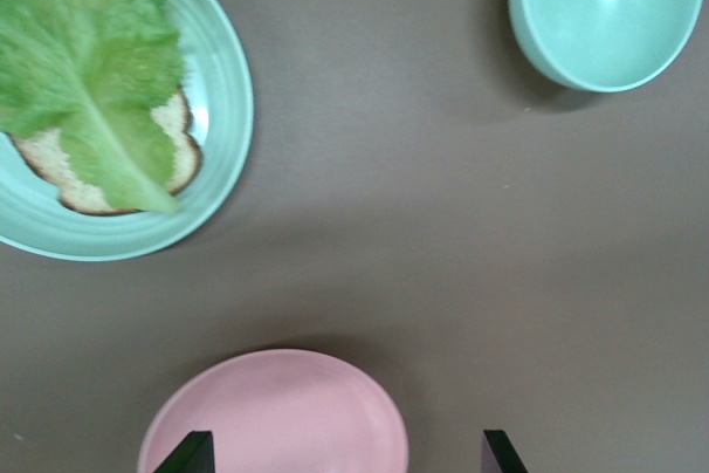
Please give the horizontal and the vertical move that line up the jaws with the plate located at (310, 441). I need it in meters. 0.045 m to the left, 0.097 m down.
How far ahead of your fingertips is the plate located at (310, 441), counting only the way the gripper faces? I need it in meters. 0.197 m.
